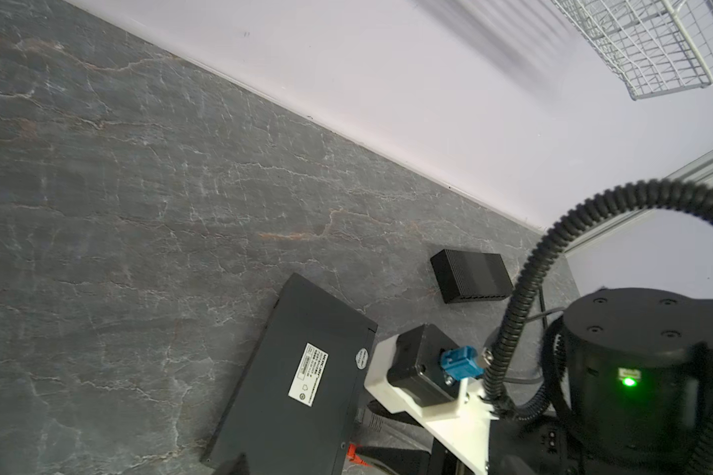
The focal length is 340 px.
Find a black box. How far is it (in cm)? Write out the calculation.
Location: (471, 273)
Endpoints: (470, 251), (473, 301)
Size in pixels = sqrt((473 - 470)**2 + (301 - 251)**2) = 50 px
True size ~ 7.4 cm
Depth = focal length * true size / size in pixels = 340 * 7.4 / 50 = 50.3 cm
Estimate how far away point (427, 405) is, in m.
0.182
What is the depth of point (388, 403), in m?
0.188
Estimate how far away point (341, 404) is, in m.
0.290
